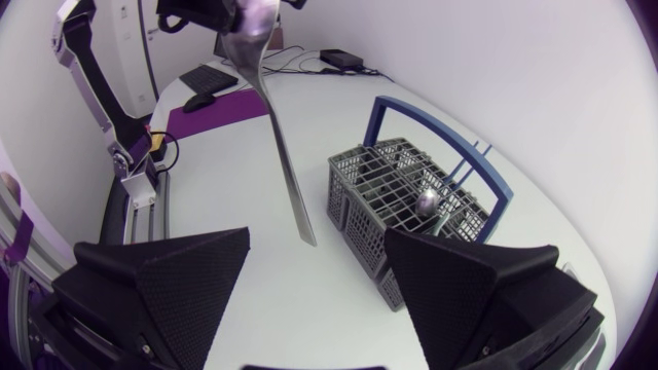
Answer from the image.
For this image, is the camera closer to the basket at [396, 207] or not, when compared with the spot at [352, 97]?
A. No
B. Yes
B
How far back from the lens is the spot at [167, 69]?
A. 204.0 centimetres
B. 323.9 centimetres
A
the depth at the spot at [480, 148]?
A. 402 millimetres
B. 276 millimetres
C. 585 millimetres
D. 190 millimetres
C
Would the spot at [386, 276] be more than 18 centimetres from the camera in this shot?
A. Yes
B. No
A
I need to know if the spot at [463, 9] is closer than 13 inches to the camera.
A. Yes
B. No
B
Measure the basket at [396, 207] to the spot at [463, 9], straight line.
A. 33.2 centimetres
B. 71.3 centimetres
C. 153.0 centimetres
B
